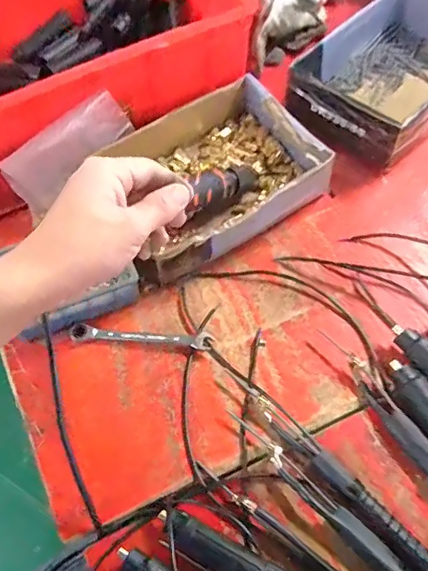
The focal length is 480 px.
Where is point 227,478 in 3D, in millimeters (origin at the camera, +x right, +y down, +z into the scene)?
(13, 182, 438)

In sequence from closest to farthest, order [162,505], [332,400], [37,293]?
[37,293] < [162,505] < [332,400]

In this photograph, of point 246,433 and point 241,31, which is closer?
point 246,433

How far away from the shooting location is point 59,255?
0.32m

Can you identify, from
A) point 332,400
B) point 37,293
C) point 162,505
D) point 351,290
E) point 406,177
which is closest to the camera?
point 37,293

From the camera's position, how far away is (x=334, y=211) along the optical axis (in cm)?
59.9

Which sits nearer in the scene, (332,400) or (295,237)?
(332,400)

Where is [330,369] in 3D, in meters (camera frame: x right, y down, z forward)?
(0.118, 0.088, 0.495)

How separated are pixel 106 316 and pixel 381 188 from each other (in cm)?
36.6

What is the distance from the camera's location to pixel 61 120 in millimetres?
543

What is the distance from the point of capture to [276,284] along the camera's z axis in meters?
0.55

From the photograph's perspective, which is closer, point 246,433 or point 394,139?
point 246,433

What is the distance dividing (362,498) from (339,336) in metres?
0.17

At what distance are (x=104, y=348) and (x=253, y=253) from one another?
0.20 metres

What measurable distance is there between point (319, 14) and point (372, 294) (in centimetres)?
47.6

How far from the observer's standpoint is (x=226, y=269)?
21.86 inches

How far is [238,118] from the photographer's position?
654 millimetres

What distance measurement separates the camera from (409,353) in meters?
0.47

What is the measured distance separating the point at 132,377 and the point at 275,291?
18.5 cm

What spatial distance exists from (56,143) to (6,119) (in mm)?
56

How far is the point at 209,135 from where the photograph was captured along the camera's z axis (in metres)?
0.65

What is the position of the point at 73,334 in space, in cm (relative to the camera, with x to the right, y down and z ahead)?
(-15.3, 5.4, 51.5)

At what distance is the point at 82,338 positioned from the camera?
0.51 meters
